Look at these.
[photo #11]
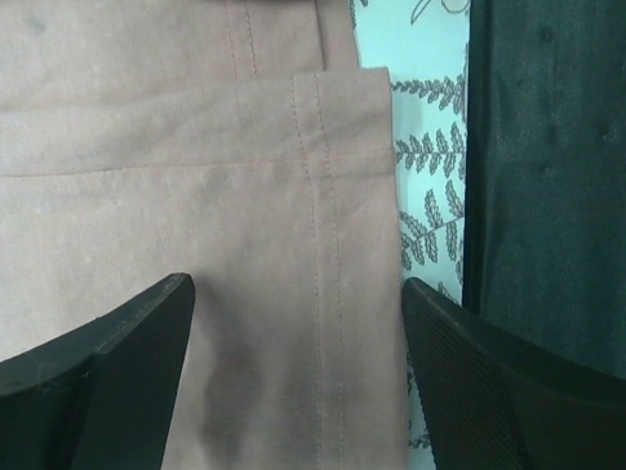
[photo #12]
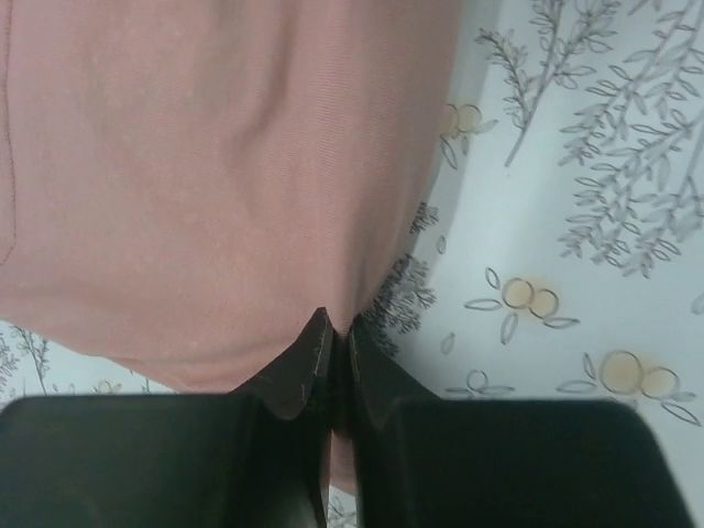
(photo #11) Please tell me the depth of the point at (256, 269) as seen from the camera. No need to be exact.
157 mm
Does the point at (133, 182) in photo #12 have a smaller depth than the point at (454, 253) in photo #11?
No
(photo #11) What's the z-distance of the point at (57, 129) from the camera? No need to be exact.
158 mm
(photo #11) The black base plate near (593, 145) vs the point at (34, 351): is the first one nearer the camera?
No
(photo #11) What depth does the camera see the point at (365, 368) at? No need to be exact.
156 mm
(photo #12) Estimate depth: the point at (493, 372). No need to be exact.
139 mm
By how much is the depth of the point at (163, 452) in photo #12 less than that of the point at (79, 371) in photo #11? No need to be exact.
48 mm
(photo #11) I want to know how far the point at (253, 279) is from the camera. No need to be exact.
157 mm
